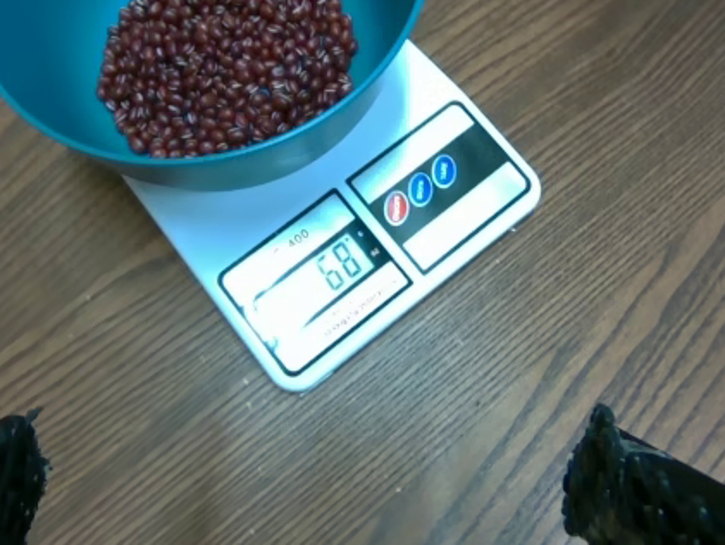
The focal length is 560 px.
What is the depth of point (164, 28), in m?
0.26
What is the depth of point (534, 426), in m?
0.24
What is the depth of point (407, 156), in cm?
26.0
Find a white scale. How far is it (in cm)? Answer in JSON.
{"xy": [319, 250], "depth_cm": 25.0}
